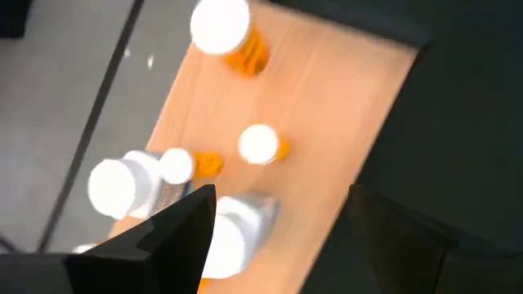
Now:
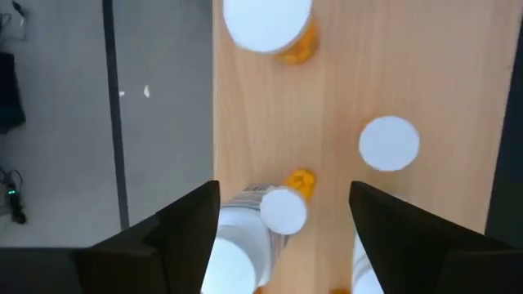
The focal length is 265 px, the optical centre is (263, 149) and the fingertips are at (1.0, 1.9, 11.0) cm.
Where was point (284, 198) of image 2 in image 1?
[180, 156]
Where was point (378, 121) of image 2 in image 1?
[256, 126]
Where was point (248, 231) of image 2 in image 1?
[146, 170]
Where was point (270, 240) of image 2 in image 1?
[161, 186]
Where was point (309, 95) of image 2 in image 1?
[242, 104]
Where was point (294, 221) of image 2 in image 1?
[179, 174]
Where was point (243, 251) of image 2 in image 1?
[132, 174]
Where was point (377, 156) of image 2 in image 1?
[248, 151]
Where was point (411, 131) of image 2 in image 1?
[272, 139]
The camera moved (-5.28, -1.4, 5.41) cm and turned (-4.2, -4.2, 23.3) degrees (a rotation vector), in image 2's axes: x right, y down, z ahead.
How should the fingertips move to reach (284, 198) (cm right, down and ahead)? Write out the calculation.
In image 1: (180, 156)
Lens distortion: small
With the camera's turn undone = (180, 156) rotated by (4.2, 4.2, -23.3) degrees = (206, 165)
Disparity in x = 206 - 284 = -78 px
Pixels from centre = 206 - 263 = -57 px
Depth = (focal length × move right - pixels from centre × move ahead) / disparity = (265 × (-5.28) - (-57) × 5.41) / (-78) = (-1399.2 - (-308.37)) / (-78) = -1090.83 / (-78) = 14.0 cm
Right of the camera = (x - centre x) × depth / focal length = (284 - 263) × 14.0 / 265 = 1.1 cm
Down from the camera = (y - centre y) × depth / focal length = (198 - 149) × 14.0 / 265 = 2.6 cm
Offset = (right, down, depth) - fingertips = (1.1, 2.6, 14.0) - (1.0, 1.9, 11.0) = (0.1, 0.7, 3.0) cm
Would the fingertips close on that exact spot? no
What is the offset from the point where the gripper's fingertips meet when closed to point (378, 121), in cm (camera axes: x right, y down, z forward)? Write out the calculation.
In image 1: (256, 126)
Lens distortion: small
With the camera's turn undone = (256, 126) rotated by (4.2, 4.2, -23.3) degrees = (262, 108)
Disparity in x = 262 - 378 = -116 px
Pixels from centre = 262 - 263 = -1 px
Depth = (focal length × move right - pixels from centre × move ahead) / disparity = (265 × (-5.28) - (-1) × 5.41) / (-116) = (-1399.2 - (-5.41)) / (-116) = -1393.79 / (-116) = 12.0 cm
Right of the camera = (x - centre x) × depth / focal length = (378 - 263) × 12.0 / 265 = 5.2 cm
Down from the camera = (y - centre y) × depth / focal length = (121 - 149) × 12.0 / 265 = -1.3 cm
Offset = (right, down, depth) - fingertips = (5.2, -1.3, 12.0) - (1.0, 1.9, 11.0) = (4.2, -3.2, 1.0) cm
Would the fingertips close on that exact spot? no
